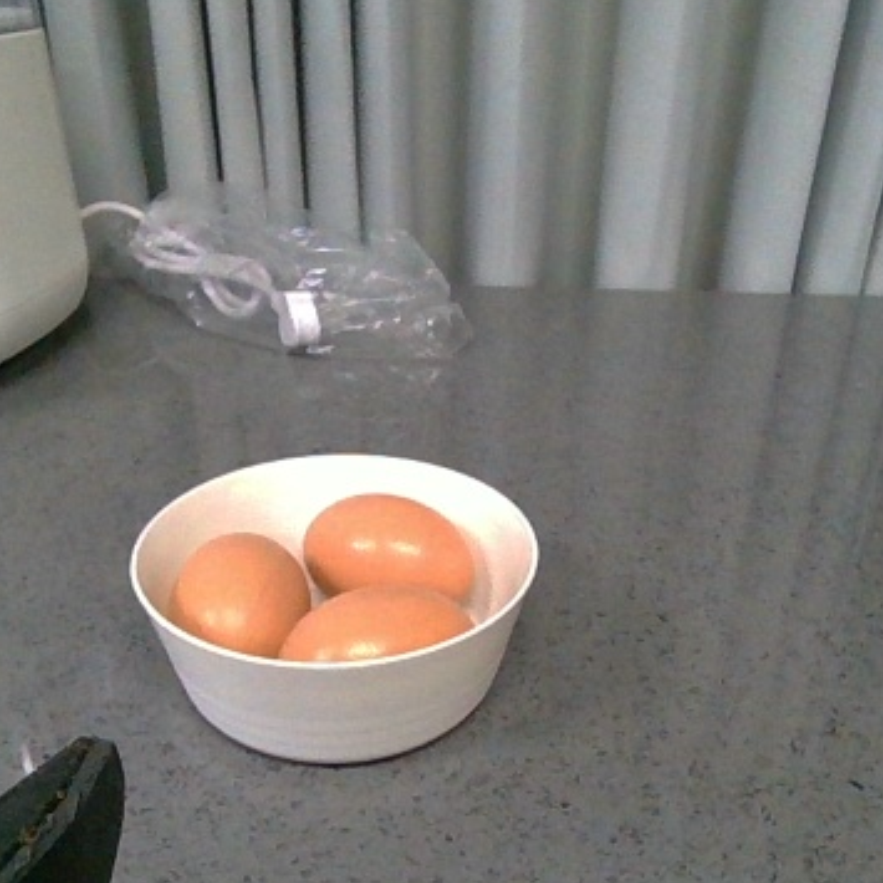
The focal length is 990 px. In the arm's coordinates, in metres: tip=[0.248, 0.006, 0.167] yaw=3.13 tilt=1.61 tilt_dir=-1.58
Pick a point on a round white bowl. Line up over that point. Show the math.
Round white bowl: pixel (334, 712)
Going straight down, the gripper lands: below the picture
Error right in the picture ≈ -0.035 m
Error up in the picture ≈ 0.129 m
Picture right, in the arm's axes = (cos(yaw), sin(yaw)) = (cos(3.13), sin(3.13)) = (-1.000, 0.012)
Picture up, in the arm's axes = (-sin(yaw), cos(yaw)) = (-0.012, -1.000)
Move = error right · picture right + error up · picture up = -0.035 · (-1.000, 0.012) + 0.129 · (-0.012, -1.000) = (0.033, -0.129) m
New position = tip + move = (0.248, 0.006) + (0.033, -0.129) = (0.281, -0.123) m
Distance to move = √(0.033² + (-0.129)²) = 0.133 m
Lined up before the move (within 0.02 m)? 0.133 ≥ 0.02, so no
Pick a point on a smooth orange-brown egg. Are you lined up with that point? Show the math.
Smooth orange-brown egg: pixel (240, 598)
Going straight down, the gripper lands: below the picture
Error right in the picture ≈ -0.064 m
Error up in the picture ≈ 0.163 m
Picture right, in the arm's axes = (cos(yaw), sin(yaw)) = (cos(3.13), sin(3.13)) = (-1.000, 0.012)
Picture up, in the arm's axes = (-sin(yaw), cos(yaw)) = (-0.012, -1.000)
Move = error right · picture right + error up · picture up = -0.064 · (-1.000, 0.012) + 0.163 · (-0.012, -1.000) = (0.062, -0.164) m
New position = tip + move = (0.248, 0.006) + (0.062, -0.164) = (0.310, -0.158) m
Distance to move = √(0.062² + (-0.164)²) = 0.175 m
Lined up (within 0.02 m)? 0.175 ≥ 0.02, so no
